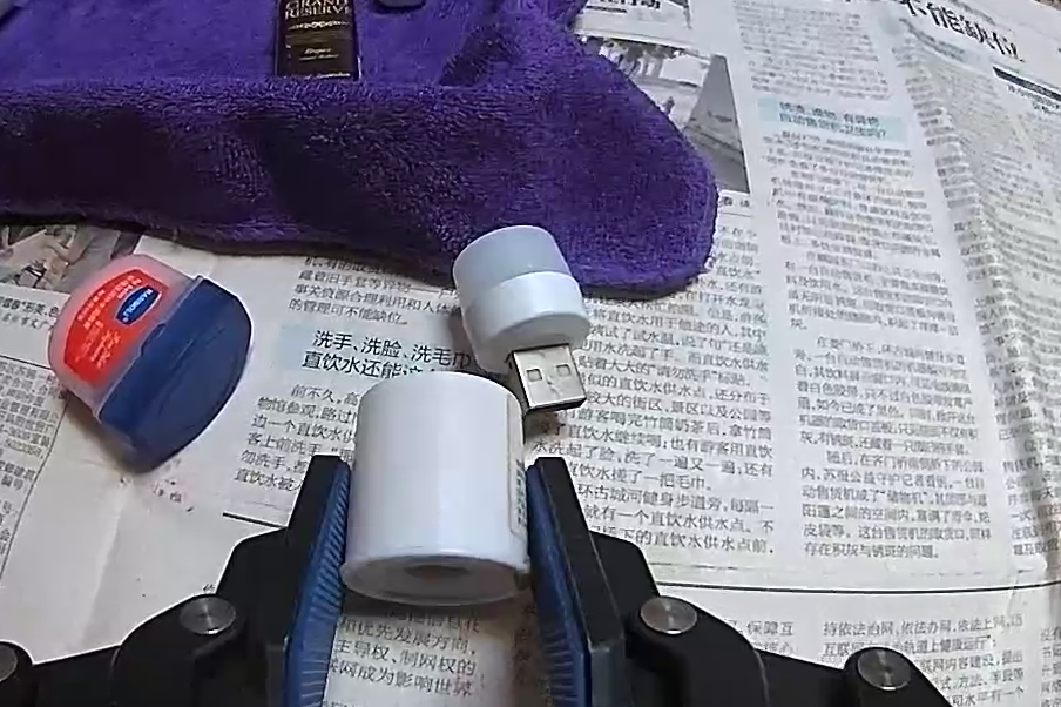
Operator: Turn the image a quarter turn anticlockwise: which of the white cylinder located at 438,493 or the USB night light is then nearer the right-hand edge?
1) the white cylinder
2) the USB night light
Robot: 1
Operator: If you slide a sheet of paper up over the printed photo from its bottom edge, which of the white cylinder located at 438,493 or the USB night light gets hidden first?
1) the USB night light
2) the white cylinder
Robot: 2
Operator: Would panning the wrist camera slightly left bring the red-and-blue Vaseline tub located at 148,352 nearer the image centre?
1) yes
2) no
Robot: 1
